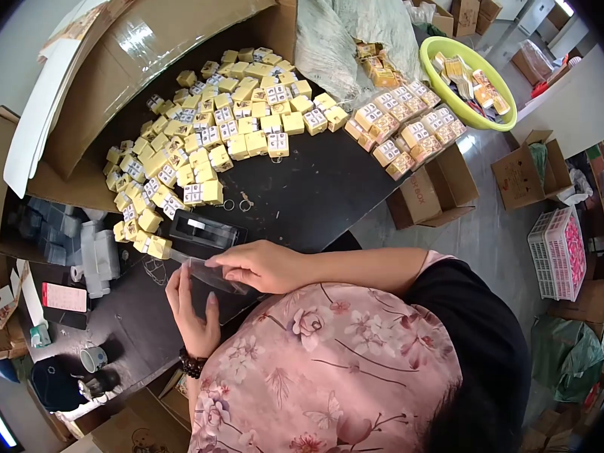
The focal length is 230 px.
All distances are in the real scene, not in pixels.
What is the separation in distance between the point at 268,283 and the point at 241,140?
327 millimetres

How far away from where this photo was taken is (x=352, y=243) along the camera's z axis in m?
0.57

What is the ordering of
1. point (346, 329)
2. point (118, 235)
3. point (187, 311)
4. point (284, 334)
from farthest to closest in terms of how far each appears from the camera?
1. point (118, 235)
2. point (187, 311)
3. point (284, 334)
4. point (346, 329)

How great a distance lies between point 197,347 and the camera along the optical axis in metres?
0.28

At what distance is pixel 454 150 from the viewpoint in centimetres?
86.0

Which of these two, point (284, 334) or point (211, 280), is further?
point (211, 280)

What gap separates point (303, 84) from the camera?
488 mm

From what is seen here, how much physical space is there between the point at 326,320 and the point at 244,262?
0.412ft

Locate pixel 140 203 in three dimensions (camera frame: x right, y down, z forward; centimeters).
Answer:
(-38.0, -5.6, 44.8)

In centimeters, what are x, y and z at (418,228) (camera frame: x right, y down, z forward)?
(57.5, 0.8, 104.5)

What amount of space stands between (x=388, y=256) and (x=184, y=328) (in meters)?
0.33

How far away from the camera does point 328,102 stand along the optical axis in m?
0.48

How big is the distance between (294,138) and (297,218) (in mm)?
187

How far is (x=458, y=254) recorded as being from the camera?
106.2 cm

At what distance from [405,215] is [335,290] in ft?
2.90

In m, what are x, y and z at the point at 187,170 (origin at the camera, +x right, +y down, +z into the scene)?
(-0.253, -0.125, 0.457)

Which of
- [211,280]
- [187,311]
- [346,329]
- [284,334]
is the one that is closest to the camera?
[346,329]

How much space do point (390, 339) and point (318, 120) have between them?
447 millimetres

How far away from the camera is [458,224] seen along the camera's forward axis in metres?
1.09

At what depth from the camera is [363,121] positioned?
1.456 feet

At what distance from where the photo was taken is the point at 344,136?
510mm

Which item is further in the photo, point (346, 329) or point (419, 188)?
point (419, 188)

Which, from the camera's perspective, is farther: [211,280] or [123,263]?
[123,263]
